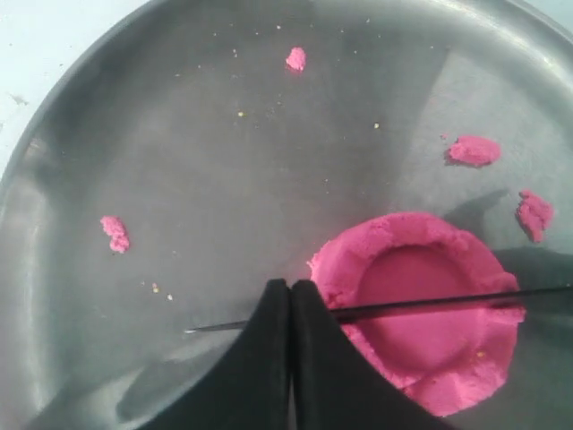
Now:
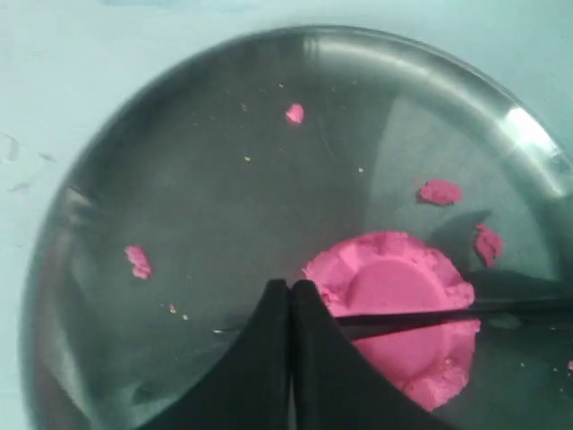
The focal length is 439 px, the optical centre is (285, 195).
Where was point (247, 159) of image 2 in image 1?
[241, 114]
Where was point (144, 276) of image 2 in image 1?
[122, 250]
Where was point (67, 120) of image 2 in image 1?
[37, 75]
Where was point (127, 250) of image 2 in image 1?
[101, 220]
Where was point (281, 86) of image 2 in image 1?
[279, 27]
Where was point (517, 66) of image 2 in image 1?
[570, 1]
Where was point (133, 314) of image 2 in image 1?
[106, 293]
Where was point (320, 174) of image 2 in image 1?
[327, 131]
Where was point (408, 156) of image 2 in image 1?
[435, 108]
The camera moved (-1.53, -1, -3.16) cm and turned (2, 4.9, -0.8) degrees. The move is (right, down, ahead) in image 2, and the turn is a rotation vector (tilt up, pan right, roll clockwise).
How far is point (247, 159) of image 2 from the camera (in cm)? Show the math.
Match in image 1: (241, 114)
Lens distortion: small
Corrected for the turn = (241, 114) rotated by (-2, -4.9, 0.8) degrees = (204, 128)
Shift in x = 204 - 247 = -43 px
Pixels from centre = 204 - 285 = -81 px
Depth = (focal length × move right - pixels from centre × move ahead) / shift = (439 × (-1.53) - (-81) × (-3.16)) / (-43) = (-671.67 - 255.96) / (-43) = -927.63 / (-43) = 21.6 cm
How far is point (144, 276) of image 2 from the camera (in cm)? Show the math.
Match in image 1: (122, 250)
Lens distortion: small
Corrected for the turn = (122, 250) rotated by (-2, -4.9, 0.8) degrees = (76, 265)
Shift in x = 76 - 144 = -68 px
Pixels from centre = 76 - 285 = -209 px
Depth = (focal length × move right - pixels from centre × move ahead) / shift = (439 × (-1.53) - (-209) × (-3.16)) / (-68) = (-671.67 - 660.44) / (-68) = -1332.11 / (-68) = 19.6 cm
